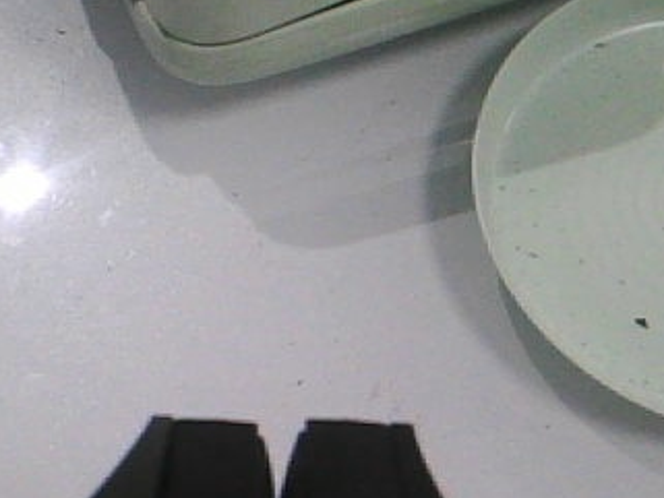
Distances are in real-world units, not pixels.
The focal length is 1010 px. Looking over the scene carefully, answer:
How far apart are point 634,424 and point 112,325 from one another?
18.6 centimetres

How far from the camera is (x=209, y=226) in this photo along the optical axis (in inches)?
15.07

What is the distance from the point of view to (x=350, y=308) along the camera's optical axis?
0.370 metres

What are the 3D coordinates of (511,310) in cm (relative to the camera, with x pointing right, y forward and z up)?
(6.5, 37.1, -2.3)

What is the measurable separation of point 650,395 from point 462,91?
138 mm

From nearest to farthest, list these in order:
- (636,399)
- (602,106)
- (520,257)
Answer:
(636,399) → (520,257) → (602,106)

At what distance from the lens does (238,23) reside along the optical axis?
0.337m

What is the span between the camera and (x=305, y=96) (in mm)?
406

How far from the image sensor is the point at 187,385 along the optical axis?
1.173 ft

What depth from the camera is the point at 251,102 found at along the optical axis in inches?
15.93

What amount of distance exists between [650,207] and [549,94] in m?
0.059

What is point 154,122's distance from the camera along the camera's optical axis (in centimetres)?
40.0

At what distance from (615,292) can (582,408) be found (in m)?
0.044

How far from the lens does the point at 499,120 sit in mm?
390

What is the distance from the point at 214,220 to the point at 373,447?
0.924 ft

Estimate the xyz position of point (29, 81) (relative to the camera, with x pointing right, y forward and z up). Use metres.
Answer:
(-0.122, 0.406, 0.068)

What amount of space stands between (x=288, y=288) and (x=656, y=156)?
14.8 centimetres

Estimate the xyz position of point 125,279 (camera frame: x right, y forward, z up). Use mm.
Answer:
(-77, 373, -12)

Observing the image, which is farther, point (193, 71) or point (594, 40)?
point (594, 40)

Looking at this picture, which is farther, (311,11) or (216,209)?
(216,209)

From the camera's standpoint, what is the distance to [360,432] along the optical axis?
0.365 feet

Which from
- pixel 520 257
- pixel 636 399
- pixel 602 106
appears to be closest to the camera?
pixel 636 399

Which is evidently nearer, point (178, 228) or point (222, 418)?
point (222, 418)
